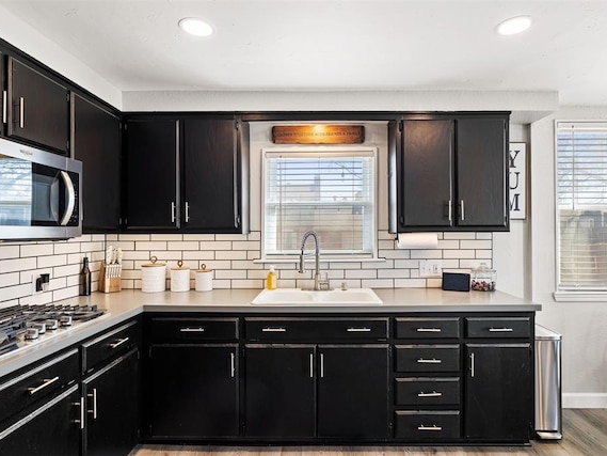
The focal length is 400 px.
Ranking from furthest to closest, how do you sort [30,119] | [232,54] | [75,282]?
[75,282] → [232,54] → [30,119]

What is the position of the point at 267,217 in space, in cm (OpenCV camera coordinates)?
(-28, -8, 314)

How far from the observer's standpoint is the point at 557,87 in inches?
106

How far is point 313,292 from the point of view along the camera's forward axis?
9.76 feet

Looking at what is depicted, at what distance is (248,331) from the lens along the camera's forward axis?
8.15 feet

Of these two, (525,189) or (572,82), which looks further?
(525,189)

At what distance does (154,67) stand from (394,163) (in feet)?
5.56

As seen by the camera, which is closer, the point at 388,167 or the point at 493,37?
the point at 493,37

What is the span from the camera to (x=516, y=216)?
311cm

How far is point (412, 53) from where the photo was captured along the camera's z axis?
2.23m

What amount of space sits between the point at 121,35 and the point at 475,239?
272 centimetres

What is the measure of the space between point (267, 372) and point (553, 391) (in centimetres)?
185

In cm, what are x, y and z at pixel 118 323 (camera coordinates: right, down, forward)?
(-102, 52, 223)

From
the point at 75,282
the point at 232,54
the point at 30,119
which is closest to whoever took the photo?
the point at 30,119

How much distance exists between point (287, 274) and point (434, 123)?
5.12ft

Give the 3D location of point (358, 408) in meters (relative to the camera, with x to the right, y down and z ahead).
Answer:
(0.35, 1.12, 2.46)

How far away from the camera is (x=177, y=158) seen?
9.30ft

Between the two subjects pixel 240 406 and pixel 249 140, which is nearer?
pixel 240 406

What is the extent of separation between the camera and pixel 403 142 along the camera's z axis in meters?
2.80

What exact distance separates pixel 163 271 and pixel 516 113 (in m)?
2.85

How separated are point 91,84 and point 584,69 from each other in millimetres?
3080

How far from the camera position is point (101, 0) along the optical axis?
1.78 m

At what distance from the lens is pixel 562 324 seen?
312cm
